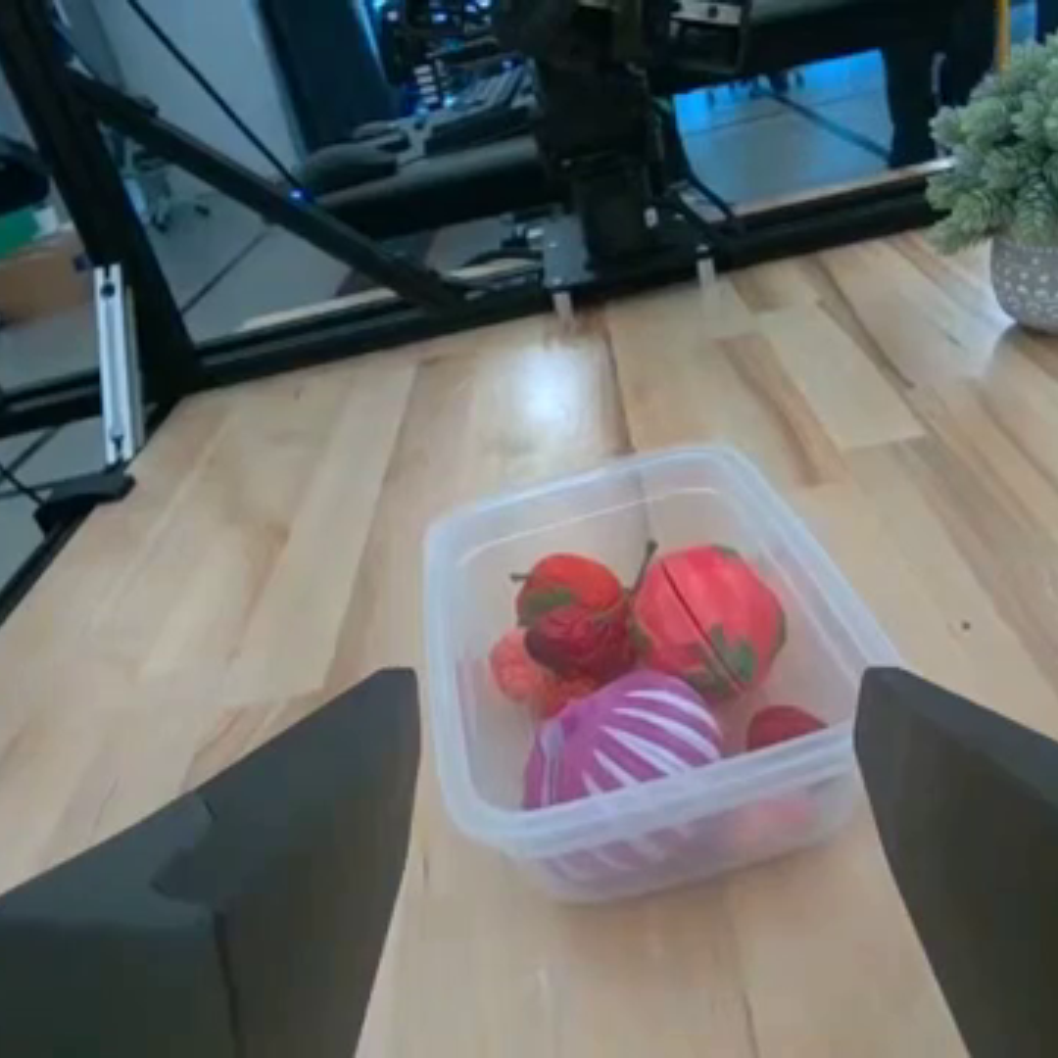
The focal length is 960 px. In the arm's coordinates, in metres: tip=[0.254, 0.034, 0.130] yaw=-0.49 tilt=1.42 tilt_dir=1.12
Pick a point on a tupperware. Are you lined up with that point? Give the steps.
Tupperware: at (601, 850)
Spot straight below the gripper: below the image
Error right in the image ≈ -0.030 m
Error up in the image ≈ 0.085 m
Image right, in the arm's axes = (cos(yaw), sin(yaw)) = (cos(-0.49), sin(-0.49)) = (0.882, -0.471)
Image up, in the arm's axes = (-sin(yaw), cos(yaw)) = (0.471, 0.882)
Move = error right × image right + error up × image up = -0.030 × (0.882, -0.471) + 0.085 × (0.471, 0.882) = (0.014, 0.089) m
New position = tip + move = (0.254, 0.034) + (0.014, 0.089) = (0.268, 0.123) m
Length of the move = √(0.014² + 0.089²) = 0.090 m
Lined up (within 0.02 m)? 0.090 ≥ 0.02, so no
